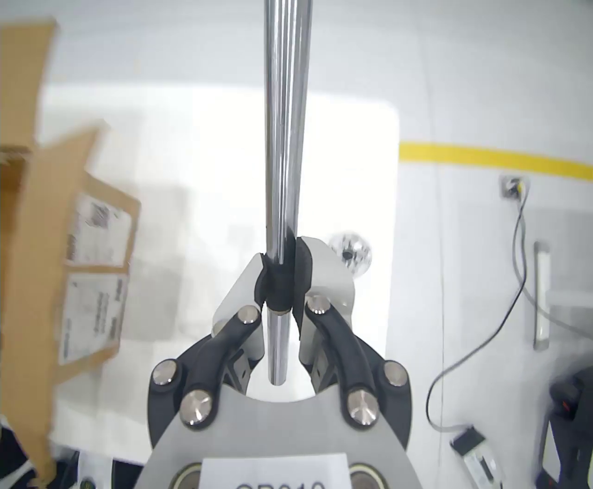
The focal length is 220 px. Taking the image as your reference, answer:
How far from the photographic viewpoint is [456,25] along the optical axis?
1.11 m

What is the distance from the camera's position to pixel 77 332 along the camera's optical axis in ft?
0.76

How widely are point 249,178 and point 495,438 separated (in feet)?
4.22

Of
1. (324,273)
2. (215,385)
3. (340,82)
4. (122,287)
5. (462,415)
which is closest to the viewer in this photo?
(215,385)

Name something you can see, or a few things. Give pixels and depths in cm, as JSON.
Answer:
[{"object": "box", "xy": [47, 185], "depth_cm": 16.5}, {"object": "rod", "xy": [282, 116], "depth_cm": 8.3}]

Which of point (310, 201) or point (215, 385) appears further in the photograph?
point (310, 201)

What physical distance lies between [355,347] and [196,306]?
302 mm

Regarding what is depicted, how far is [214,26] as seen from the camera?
1.09 m

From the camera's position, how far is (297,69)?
0.251ft

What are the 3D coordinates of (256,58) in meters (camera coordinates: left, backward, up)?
(0.168, -1.062, 0.904)

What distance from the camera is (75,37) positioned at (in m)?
1.07

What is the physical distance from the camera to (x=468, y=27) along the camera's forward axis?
3.654 feet

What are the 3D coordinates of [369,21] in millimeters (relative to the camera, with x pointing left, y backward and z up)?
(-417, -1100, 1171)

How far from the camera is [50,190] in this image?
0.532 ft

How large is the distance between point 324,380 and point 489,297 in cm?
111.8

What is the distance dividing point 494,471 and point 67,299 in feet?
4.30

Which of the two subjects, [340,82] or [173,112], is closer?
[173,112]

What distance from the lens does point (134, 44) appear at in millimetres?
1072
